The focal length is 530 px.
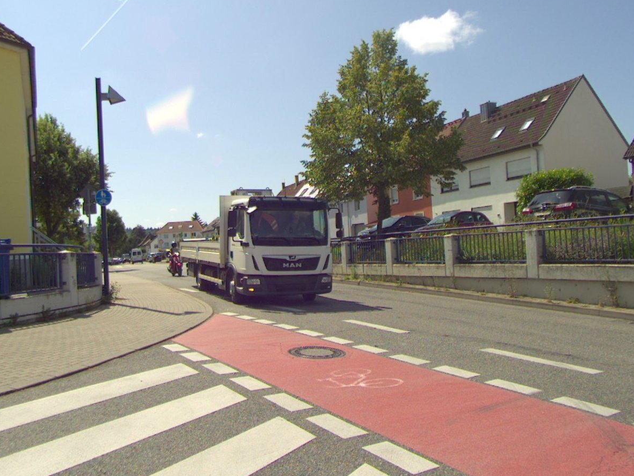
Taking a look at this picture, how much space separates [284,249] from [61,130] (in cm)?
3897

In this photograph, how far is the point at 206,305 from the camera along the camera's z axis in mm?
11380

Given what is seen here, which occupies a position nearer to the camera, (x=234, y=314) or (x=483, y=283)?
(x=234, y=314)

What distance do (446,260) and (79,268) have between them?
995cm

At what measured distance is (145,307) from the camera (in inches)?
432

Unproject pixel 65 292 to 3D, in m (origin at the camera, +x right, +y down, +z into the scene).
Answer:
(-5.32, 1.10, 10.56)

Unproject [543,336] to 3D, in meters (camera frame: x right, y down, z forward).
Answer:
(3.44, 1.46, 8.58)

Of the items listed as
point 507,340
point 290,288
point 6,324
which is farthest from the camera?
point 290,288

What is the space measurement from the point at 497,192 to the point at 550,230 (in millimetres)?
28974

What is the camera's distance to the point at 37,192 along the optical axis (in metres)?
39.6

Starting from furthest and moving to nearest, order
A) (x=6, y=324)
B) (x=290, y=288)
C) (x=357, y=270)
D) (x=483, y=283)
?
(x=357, y=270), (x=483, y=283), (x=290, y=288), (x=6, y=324)

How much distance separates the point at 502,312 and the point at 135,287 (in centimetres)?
1067

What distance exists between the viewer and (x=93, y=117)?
13023mm

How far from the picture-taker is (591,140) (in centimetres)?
4132

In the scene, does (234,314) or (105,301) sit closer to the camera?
(234,314)

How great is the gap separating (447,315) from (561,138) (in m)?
33.5

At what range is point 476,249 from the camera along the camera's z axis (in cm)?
1516

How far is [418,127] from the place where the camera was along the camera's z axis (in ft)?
68.1

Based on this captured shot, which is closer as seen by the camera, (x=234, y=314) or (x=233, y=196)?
(x=234, y=314)

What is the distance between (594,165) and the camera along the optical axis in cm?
4145

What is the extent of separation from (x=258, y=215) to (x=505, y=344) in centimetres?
743

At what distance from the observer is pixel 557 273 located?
12.9 meters

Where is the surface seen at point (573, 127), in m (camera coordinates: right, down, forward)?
(18.21, -7.59, 40.31)
